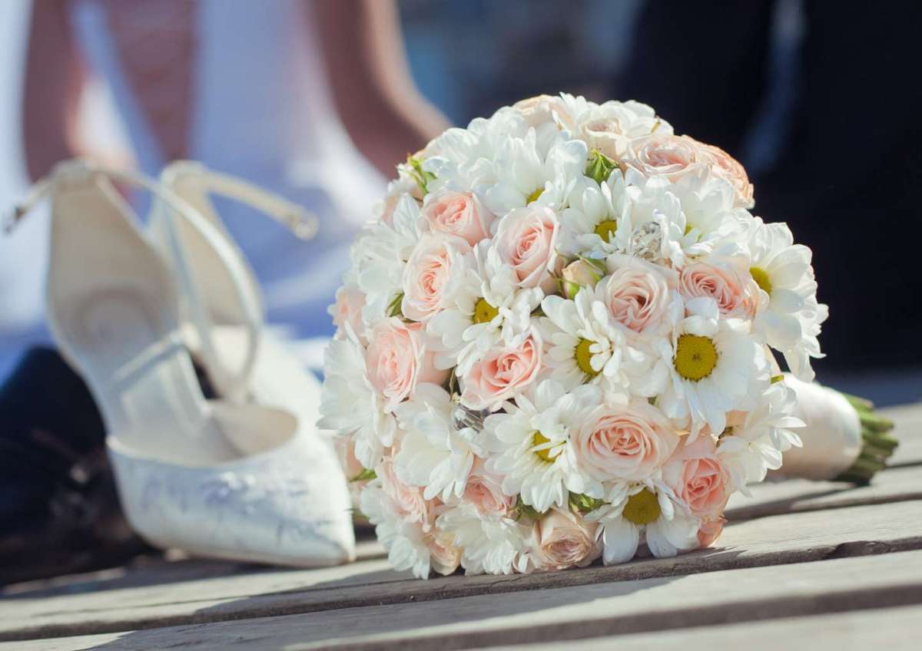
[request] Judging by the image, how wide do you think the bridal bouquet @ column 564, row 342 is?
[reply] About 203 mm.
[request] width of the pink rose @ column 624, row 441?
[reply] 40 mm
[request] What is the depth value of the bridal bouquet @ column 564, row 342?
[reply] 663 mm from the camera.
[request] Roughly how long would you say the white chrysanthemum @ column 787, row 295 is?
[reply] I make the white chrysanthemum @ column 787, row 295 about 66 mm.
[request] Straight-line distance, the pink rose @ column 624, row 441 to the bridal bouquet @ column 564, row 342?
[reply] Close to 46 mm.
